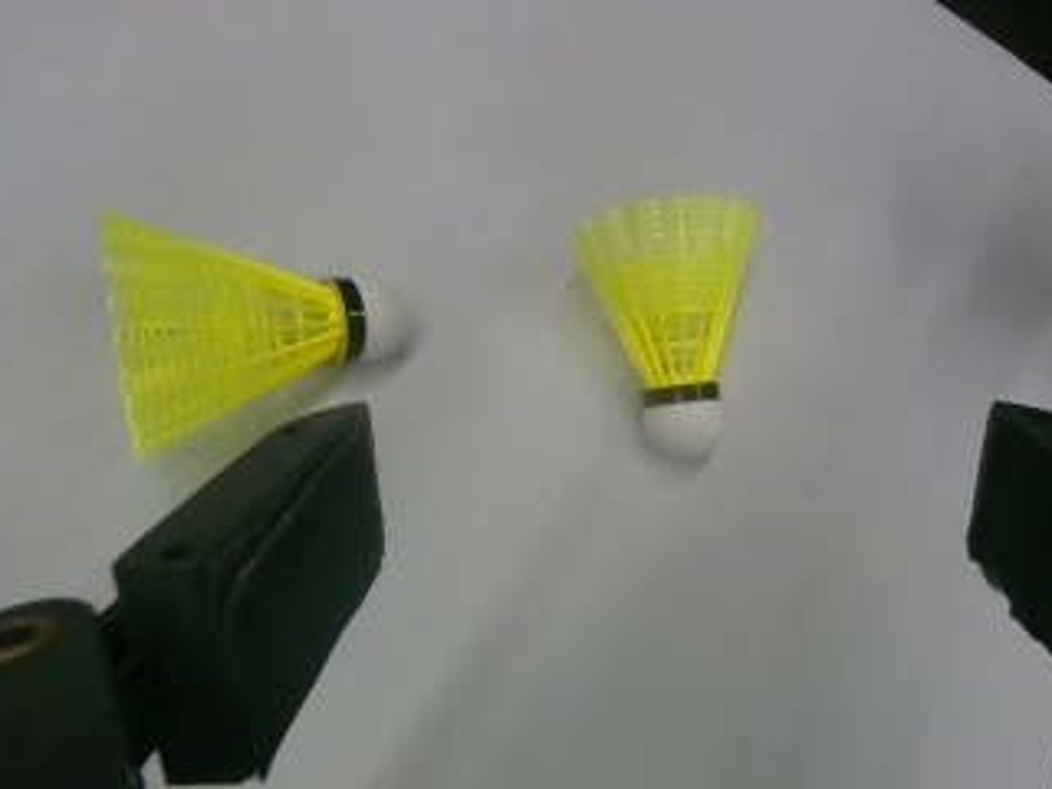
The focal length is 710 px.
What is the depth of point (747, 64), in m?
0.346
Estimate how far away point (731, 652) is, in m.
0.225
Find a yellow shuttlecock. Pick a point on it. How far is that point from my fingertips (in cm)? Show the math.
Where the fingertips would meet: pixel (670, 435), depth: about 11.2 cm
Yellow shuttlecock: pixel (225, 323), depth: about 18.5 cm
Forward = object depth - fingertip depth = 18.5 - 11.2 = 7.3 cm
Right of the fingertips: about -10.9 cm
Down from the fingertips: about -2.5 cm
Straight-line distance = sqrt(forward^2 + right^2 + down^2) = sqrt(7.3^2 + (-10.9)^2 + (-2.5)^2) = 13.4 cm
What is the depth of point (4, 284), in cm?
21.3
